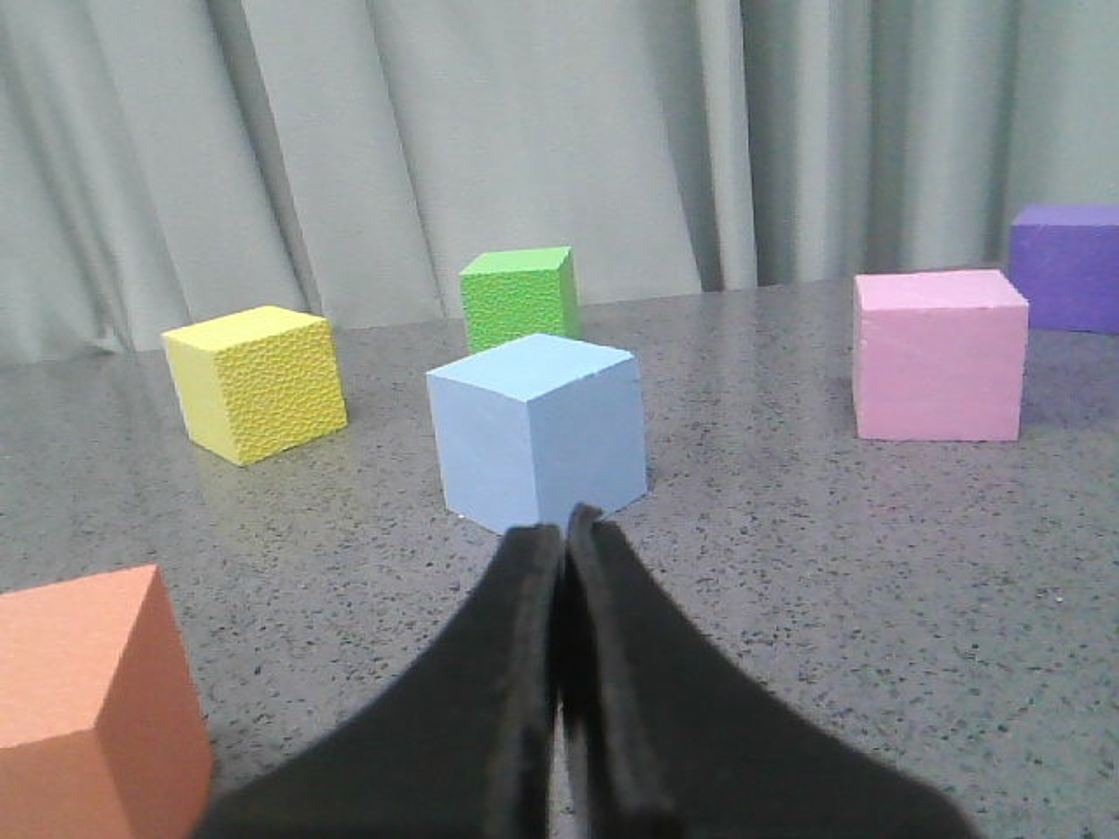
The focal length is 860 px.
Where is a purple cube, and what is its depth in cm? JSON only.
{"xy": [1062, 243], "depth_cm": 46.9}
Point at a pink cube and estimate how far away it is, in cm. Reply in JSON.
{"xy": [938, 332], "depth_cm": 35.2}
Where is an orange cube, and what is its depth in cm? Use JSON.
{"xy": [107, 759], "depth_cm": 16.1}
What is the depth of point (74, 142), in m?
0.606
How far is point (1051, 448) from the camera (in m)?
0.352
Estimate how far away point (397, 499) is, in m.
0.369
